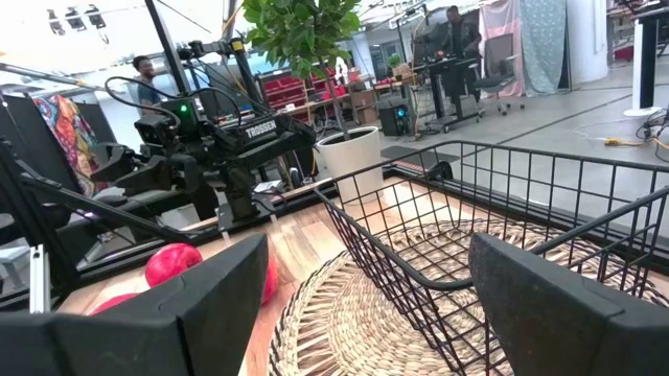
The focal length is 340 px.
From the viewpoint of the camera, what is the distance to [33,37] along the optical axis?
4053 mm

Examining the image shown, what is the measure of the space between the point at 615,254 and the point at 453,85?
4.877m

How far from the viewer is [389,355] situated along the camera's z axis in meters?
0.300

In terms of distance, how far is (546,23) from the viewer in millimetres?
4757

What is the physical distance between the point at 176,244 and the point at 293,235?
0.195 metres

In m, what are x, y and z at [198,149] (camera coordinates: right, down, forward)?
(-0.264, -0.075, 0.641)

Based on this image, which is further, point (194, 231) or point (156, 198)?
point (156, 198)

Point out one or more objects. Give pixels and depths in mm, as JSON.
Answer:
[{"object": "basket", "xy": [460, 240], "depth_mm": 453}]

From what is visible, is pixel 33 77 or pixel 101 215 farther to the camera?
pixel 33 77

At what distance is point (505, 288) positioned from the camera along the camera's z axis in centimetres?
8.6

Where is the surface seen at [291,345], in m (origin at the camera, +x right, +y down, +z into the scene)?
(-0.047, 0.158, 0.343)

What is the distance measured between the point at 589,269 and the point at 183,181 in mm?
562

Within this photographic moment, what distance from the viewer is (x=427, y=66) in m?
4.708

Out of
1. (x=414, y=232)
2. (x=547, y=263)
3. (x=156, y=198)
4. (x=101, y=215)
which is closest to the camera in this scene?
(x=547, y=263)

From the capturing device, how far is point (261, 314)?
414 millimetres

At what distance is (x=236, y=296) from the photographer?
0.080 metres

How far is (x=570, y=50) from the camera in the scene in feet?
16.030

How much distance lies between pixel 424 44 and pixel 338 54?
4593 mm
